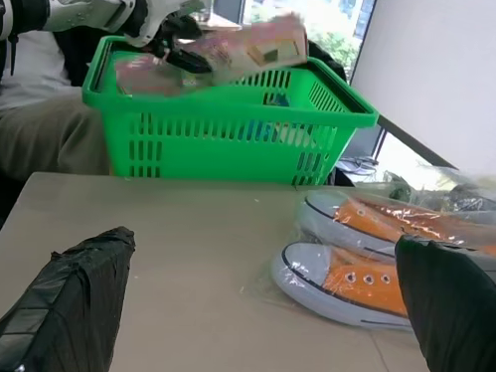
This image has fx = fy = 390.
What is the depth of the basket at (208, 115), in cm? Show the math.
Actual size ~ 34.6 cm
Endpoints: (86, 102), (353, 132)
Apparent size = sqrt((353 - 86)**2 + (132 - 102)**2) = 269 px
Distance from the camera = focal length * actual size / apparent size = 390 * 34.6 / 269 = 50.2 cm
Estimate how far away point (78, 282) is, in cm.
7.1
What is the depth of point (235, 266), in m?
0.429
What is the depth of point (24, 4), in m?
0.332
